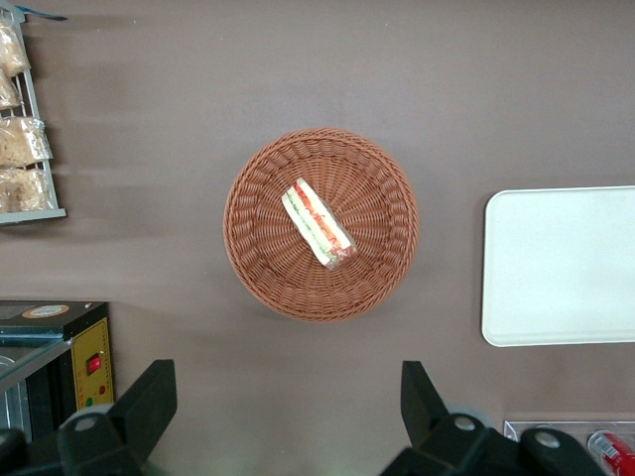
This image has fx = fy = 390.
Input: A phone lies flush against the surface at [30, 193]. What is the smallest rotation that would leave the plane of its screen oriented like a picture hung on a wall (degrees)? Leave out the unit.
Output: 86
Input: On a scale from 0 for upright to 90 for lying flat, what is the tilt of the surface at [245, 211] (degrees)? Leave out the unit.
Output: 37
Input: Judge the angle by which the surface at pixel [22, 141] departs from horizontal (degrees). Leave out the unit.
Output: 6
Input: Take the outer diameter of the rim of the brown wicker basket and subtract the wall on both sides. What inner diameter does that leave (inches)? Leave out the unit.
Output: 11
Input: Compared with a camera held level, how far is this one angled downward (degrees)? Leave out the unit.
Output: 82
